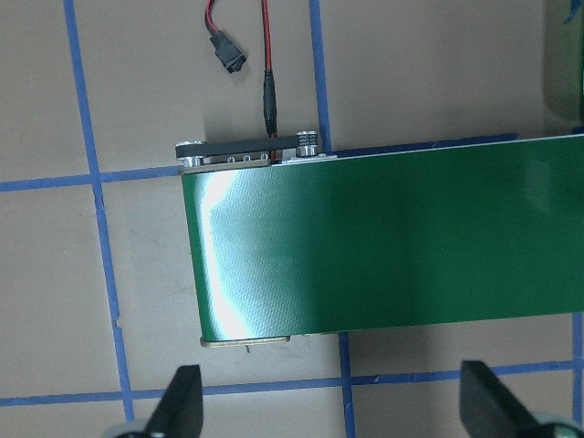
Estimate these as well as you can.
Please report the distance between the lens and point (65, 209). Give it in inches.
17.3 inches.
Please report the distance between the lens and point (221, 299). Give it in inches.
14.5 inches.
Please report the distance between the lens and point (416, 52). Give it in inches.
16.0 inches.
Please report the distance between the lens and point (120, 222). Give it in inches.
17.3 inches.
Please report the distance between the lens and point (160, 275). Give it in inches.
17.5 inches.
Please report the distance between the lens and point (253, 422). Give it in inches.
18.2 inches.
